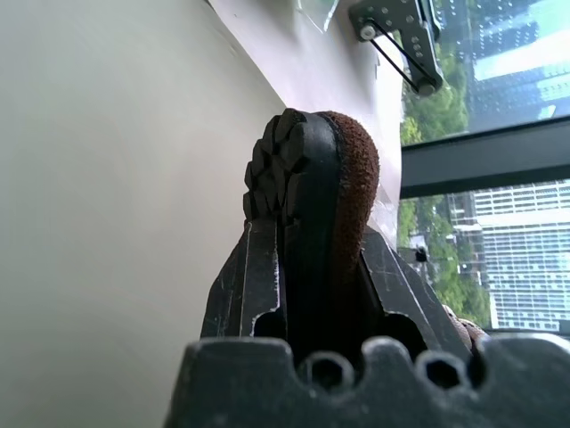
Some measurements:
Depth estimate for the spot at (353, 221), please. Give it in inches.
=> About 2.7 inches
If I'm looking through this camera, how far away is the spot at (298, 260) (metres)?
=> About 0.069 metres
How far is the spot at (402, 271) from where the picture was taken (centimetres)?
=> About 7.0 centimetres
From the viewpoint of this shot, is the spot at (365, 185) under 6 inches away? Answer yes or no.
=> Yes
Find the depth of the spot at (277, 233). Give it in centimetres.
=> About 8.0 centimetres
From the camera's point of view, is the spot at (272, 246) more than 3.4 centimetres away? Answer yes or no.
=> Yes
